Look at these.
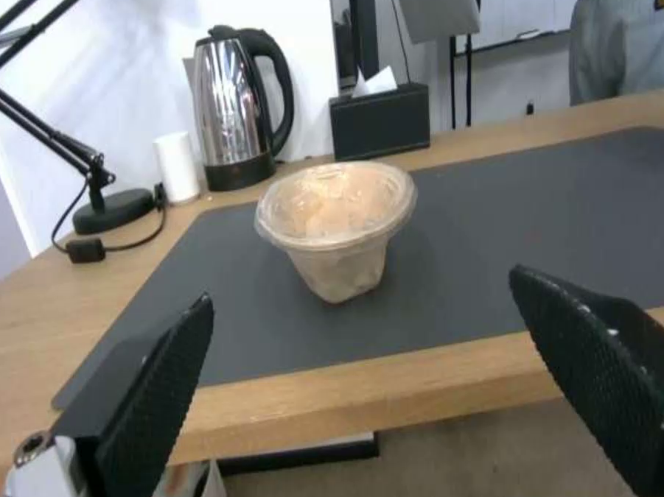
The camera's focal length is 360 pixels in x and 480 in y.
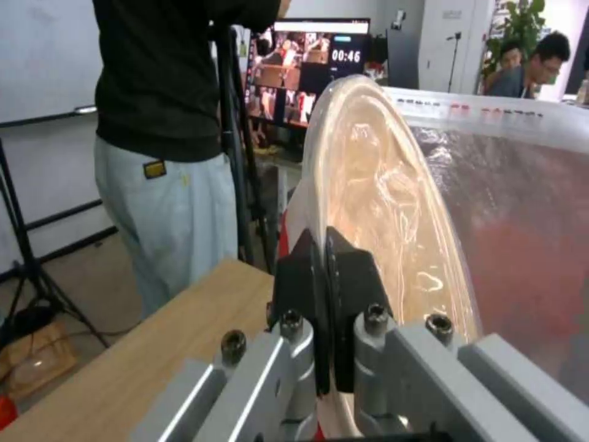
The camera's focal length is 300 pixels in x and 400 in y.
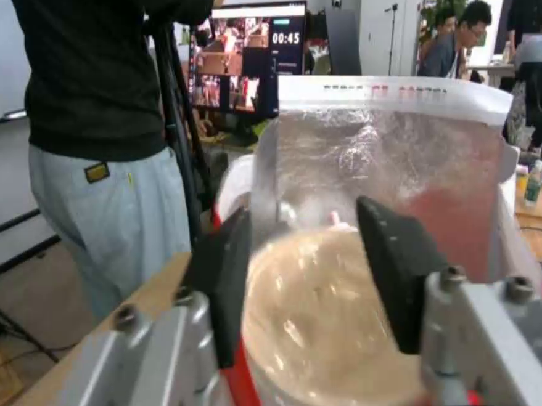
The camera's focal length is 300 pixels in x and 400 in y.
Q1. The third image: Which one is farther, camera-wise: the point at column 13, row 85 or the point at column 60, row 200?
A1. the point at column 13, row 85

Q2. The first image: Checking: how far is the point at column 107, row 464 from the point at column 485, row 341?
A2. 23.4cm

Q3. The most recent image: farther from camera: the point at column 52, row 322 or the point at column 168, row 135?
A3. the point at column 52, row 322

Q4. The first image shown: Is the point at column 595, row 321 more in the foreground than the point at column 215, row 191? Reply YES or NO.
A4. YES

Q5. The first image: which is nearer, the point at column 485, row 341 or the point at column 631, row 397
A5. the point at column 631, row 397

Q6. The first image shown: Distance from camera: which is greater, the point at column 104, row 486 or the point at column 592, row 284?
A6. the point at column 592, row 284

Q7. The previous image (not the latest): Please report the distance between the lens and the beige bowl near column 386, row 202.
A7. 20.5cm

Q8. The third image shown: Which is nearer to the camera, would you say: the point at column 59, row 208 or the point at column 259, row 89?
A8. the point at column 59, row 208

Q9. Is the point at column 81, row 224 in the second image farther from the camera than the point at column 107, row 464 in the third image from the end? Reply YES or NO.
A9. YES

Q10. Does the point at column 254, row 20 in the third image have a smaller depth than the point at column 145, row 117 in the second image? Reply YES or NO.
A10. NO

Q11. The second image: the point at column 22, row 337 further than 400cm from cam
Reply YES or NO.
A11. NO

